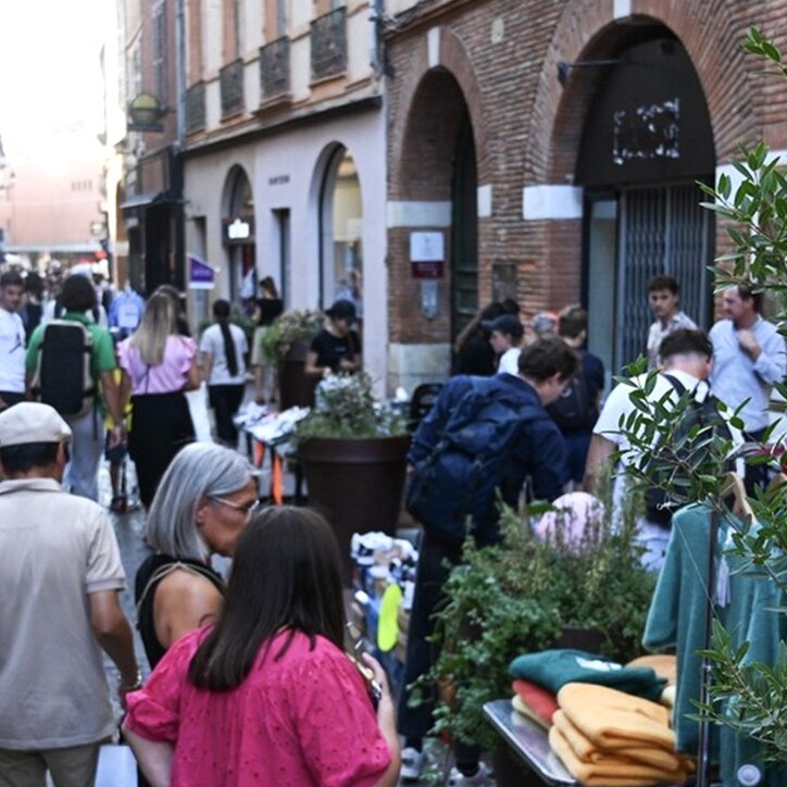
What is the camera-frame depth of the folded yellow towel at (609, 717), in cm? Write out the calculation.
Opposite edges: (557, 704), (674, 737)
Physical size across the view ≈ 33.2 cm
Size in pixels = √((674 - 557)² + (737 - 704)²) = 122 px
Focal length ≈ 1720 px
Distance from the camera = focal length × physical size / size in pixels = 1720 × 33.2 / 122 = 468.1 cm
